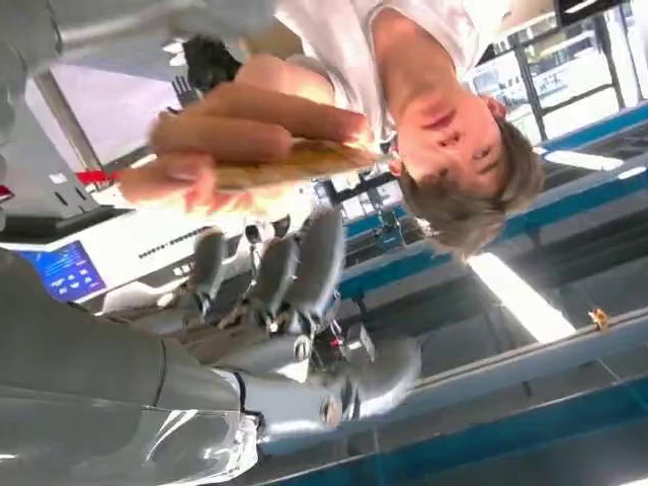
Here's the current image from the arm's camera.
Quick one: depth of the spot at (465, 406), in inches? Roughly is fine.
93 in

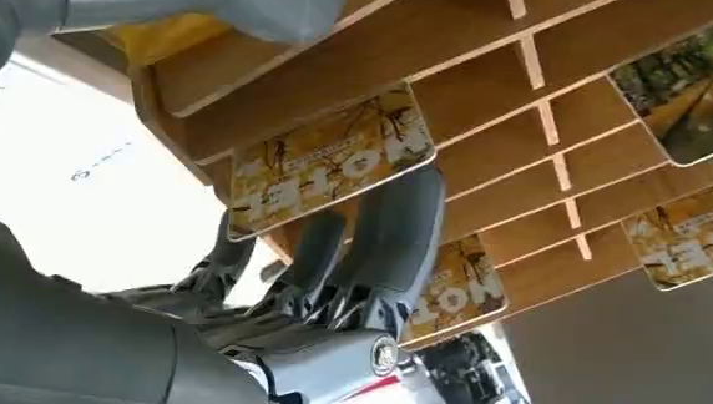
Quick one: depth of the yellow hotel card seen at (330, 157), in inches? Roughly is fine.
6 in

